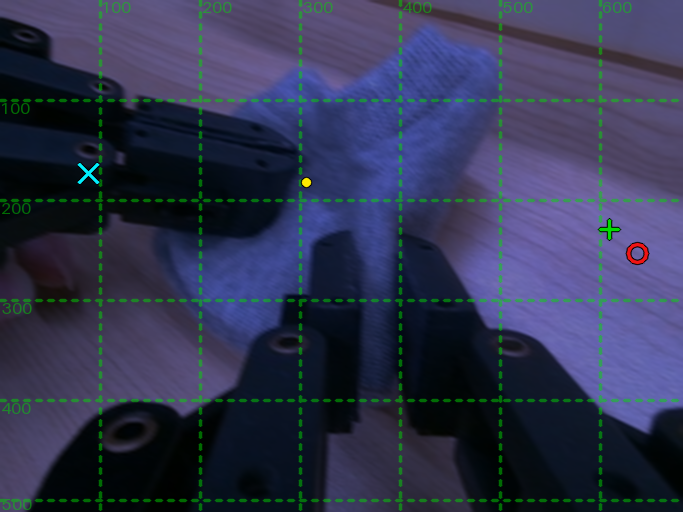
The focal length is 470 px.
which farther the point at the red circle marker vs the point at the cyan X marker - The point at the red circle marker
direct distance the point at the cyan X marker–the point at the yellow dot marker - 0.044 m
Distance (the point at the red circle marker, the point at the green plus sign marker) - 0.009 m
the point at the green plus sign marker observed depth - 0.117 m
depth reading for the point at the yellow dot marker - 0.105 m
